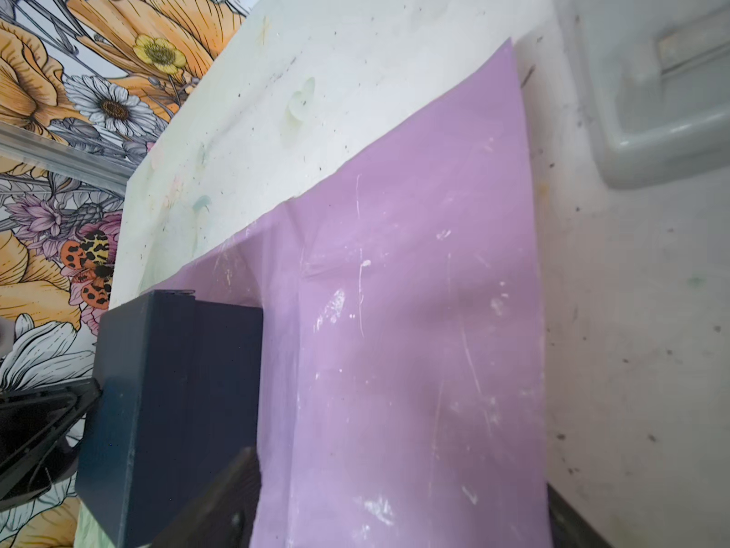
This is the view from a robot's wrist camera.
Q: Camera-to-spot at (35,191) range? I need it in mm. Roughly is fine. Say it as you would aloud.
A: Six hundred twenty-three millimetres
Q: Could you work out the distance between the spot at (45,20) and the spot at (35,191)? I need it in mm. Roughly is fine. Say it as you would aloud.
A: Three hundred thirty-five millimetres
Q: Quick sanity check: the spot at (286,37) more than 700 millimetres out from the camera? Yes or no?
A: No
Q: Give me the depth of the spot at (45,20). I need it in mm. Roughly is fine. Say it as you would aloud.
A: Four hundred twenty-seven millimetres
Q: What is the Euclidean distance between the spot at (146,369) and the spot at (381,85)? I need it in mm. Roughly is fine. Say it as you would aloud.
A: Two hundred nine millimetres
